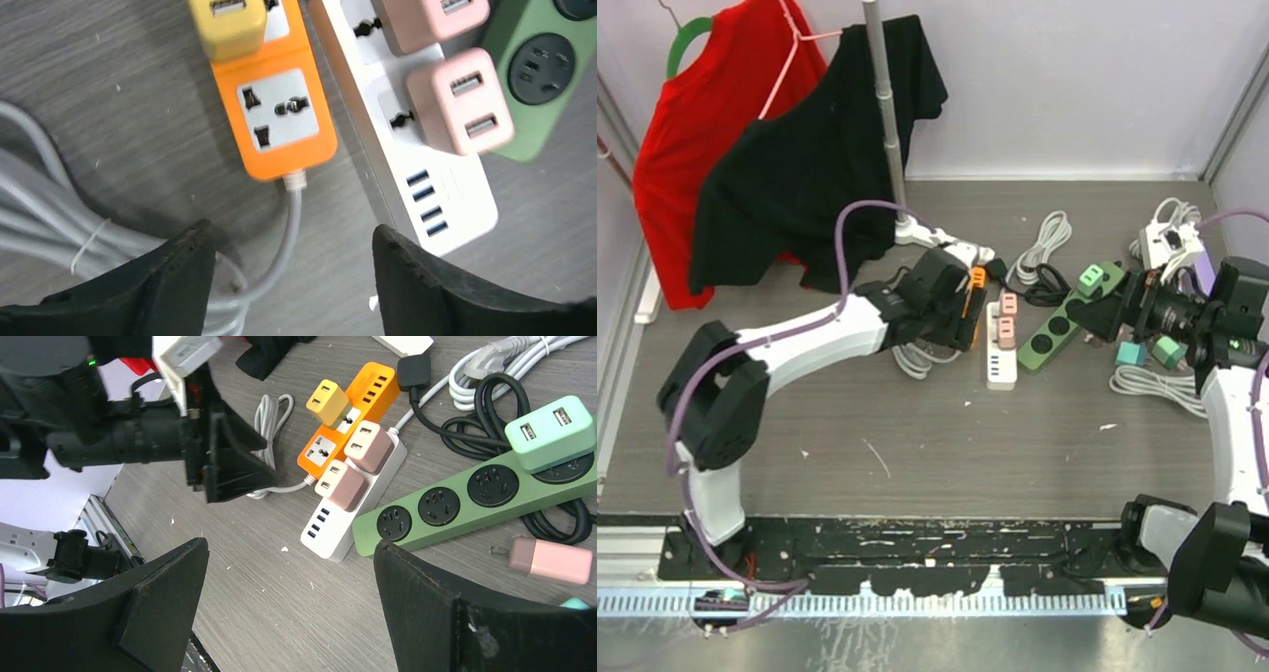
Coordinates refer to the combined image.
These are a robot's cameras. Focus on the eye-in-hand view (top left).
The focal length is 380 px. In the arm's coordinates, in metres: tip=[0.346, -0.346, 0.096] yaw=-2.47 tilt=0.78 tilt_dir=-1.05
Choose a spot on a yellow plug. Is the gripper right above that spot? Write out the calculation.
Yellow plug: pixel (230, 11)
Where the gripper would land: (275, 201)
Offset right in the picture ~ -0.023 m
Offset up in the picture ~ 0.080 m
Picture right, in the arm's axes = (cos(yaw), sin(yaw)) = (cos(-2.47), sin(-2.47)) = (-0.783, -0.622)
Picture up, in the arm's axes = (-sin(yaw), cos(yaw)) = (0.622, -0.783)
Move = offset right * picture right + offset up * picture up = -0.023 * (-0.783, -0.622) + 0.080 * (0.622, -0.783) = (0.068, -0.048) m
New position = tip + move = (0.346, -0.346) + (0.068, -0.048) = (0.414, -0.394) m
Length of the move = sqrt(0.068**2 + (-0.048)**2) = 0.083 m
Lined up (within 0.02 m)? 0.083 >= 0.02, so no
